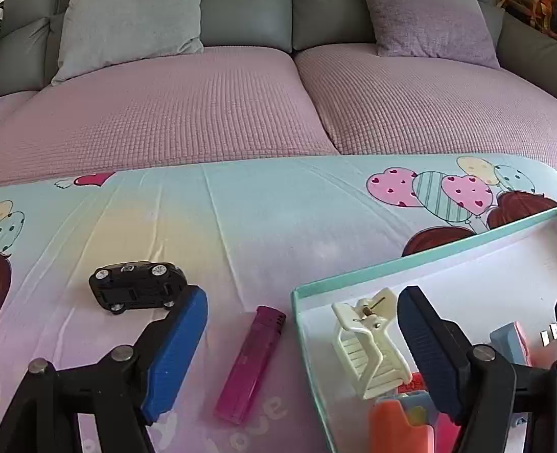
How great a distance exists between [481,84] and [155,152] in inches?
25.50

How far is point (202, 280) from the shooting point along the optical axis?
225 millimetres

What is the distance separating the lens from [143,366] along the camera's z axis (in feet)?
0.23

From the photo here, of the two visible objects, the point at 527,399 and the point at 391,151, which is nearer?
the point at 527,399

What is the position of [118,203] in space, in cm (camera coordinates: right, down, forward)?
(-15.7, -2.0, 28.0)

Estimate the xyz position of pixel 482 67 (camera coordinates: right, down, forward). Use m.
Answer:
(0.538, -0.418, 0.625)

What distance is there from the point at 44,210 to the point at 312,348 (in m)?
0.31

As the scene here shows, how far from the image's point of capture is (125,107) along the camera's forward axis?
433 millimetres

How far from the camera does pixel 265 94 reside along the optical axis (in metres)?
0.47

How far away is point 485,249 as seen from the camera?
218 millimetres

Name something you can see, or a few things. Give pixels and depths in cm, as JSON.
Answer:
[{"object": "purple lighter", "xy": [250, 364], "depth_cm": 17.6}, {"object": "black toy car", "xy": [139, 285], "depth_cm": 19.3}, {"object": "teal-rimmed white tray", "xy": [495, 237], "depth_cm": 21.2}, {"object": "cream hair clip", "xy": [370, 348], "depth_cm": 14.2}]

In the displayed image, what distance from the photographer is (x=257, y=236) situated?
0.25 metres

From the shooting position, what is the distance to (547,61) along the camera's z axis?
1.934 ft

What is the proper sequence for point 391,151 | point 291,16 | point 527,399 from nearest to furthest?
point 527,399
point 391,151
point 291,16

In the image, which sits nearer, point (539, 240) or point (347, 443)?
point (347, 443)

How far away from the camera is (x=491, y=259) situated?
219 mm

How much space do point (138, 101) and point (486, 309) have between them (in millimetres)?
528

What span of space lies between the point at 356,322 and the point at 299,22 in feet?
2.76
